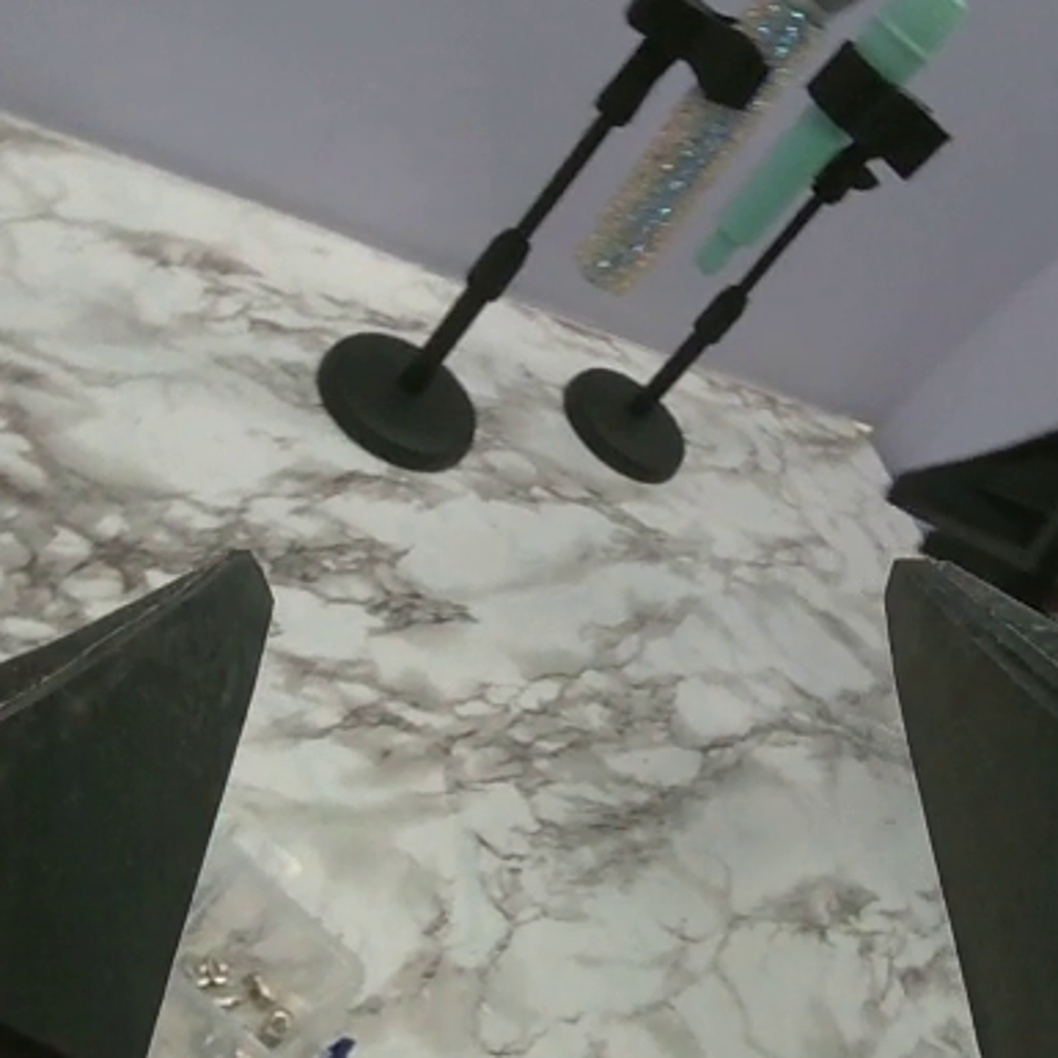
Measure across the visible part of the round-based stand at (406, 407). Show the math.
True span ≈ 10.6 cm
Edge pixels: (324, 355), (468, 447)
Span in the image = √((468 - 324)² + (447 - 355)²) = 171 px
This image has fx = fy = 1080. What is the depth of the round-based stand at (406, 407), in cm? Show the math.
Depth = focal length × true span / span in the image = 1080 × 10.6 / 171 = 66.9 cm
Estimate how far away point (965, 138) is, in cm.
91.1
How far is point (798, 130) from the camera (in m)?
0.690
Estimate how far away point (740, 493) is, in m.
0.900
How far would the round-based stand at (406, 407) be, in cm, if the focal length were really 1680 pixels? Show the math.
Depth = focal length × true span / span in the image = 1680 × 10.6 / 171 = 104.1 cm
